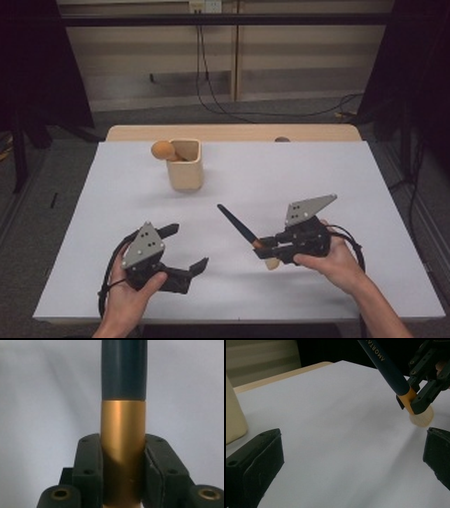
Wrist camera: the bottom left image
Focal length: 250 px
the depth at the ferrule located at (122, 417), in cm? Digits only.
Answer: 7.5
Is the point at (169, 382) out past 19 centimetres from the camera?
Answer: Yes
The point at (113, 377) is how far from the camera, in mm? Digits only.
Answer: 75
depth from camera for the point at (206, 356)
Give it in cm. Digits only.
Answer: 27.0
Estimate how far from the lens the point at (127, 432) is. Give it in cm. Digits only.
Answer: 7.6
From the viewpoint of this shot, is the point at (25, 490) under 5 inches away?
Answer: No
